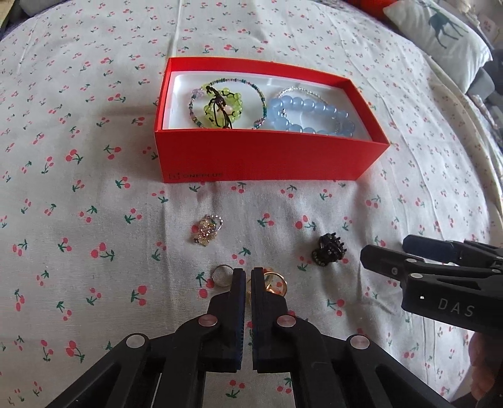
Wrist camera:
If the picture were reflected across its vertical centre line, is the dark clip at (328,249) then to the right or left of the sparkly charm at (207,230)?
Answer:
left
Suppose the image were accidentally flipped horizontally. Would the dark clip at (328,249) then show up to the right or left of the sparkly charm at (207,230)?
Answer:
left
